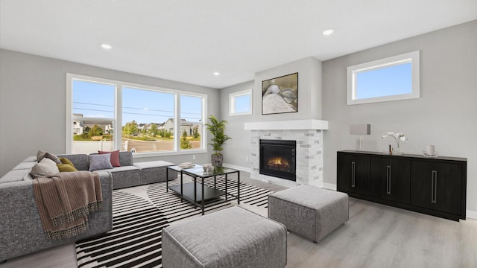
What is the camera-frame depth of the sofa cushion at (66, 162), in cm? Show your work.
Edge pixels: (59, 158), (74, 167)
True size across the line of sight ~ 28.2 cm
Size in pixels = sqrt((74 - 59)**2 + (167 - 158)**2) = 17 px
Focal length ~ 200 px
Distance from the camera = focal length * true size / size in pixels = 200 * 28.2 / 17 = 331.8 cm
